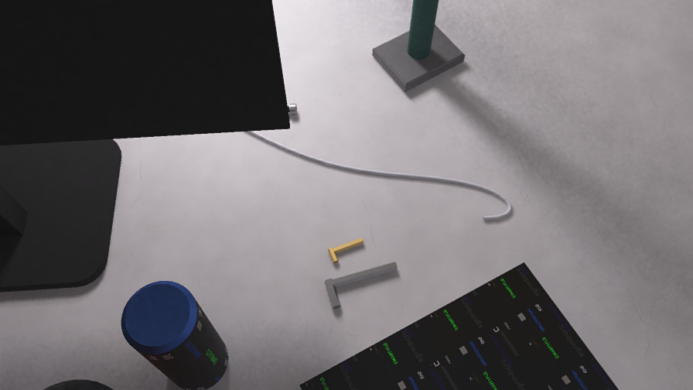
distance from the hex key at column 354, row 278 to the can at column 175, row 335: 0.20 m
the surface at column 390, row 383 camera depth: 0.50 m
farther target (the can at column 175, row 335, the hex key at column 354, row 278): the hex key
distance camera to the surface at column 684, row 155: 0.64 m
more distant: the surface at column 158, row 139 or the surface at column 29, row 273: the surface at column 158, row 139
the surface at column 603, row 54 z distance from camera: 0.71 m
